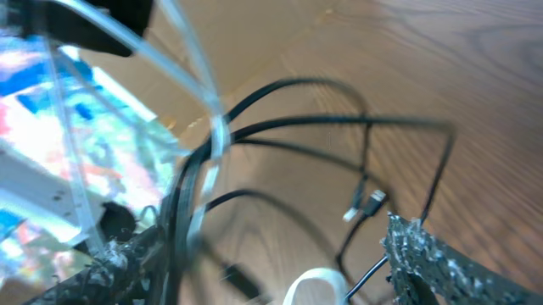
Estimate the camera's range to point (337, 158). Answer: Roughly 0.431 m.
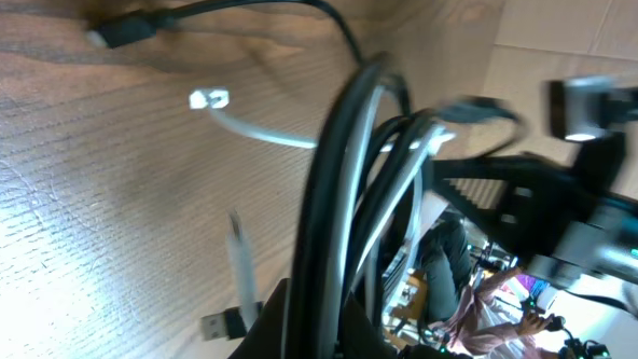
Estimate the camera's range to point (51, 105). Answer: Roughly 0.140 m.
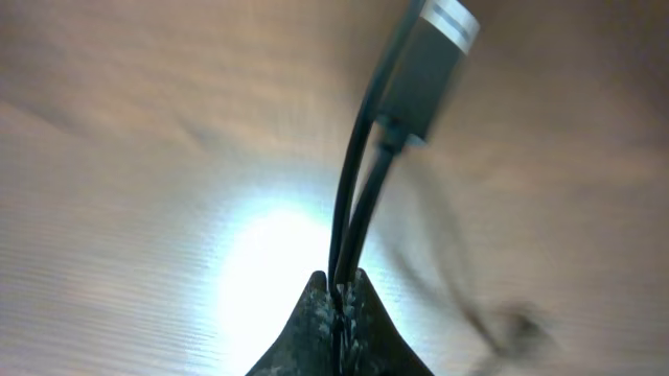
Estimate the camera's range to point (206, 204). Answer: Roughly 0.187 m.
